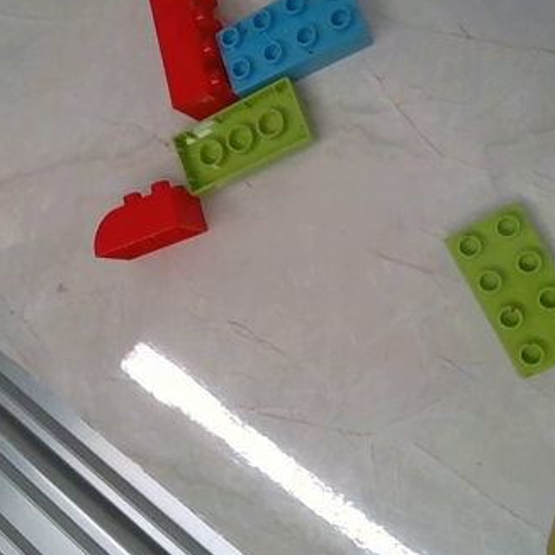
1. Which object is closer to the gripper's fingertips, the flat lime brick at (525,291) or the blue brick at (294,33)?
flat lime brick
2. From the camera's view, to reach the rounded red brick at (151,221), which way must the flat lime brick at (525,291) travel horizontally?
left
3. State whether the flat lime brick at (525,291) lies to the right or left of the small lime brick at (245,141) as seen in the image.
right
4. To be placed on the small lime brick at (245,141), does the blue brick at (294,33) have to go down or up in the frame?
down
5. To get the blue brick at (294,33) to the rounded red brick at (151,221), which way does it have to go in the frame: down or up?
down
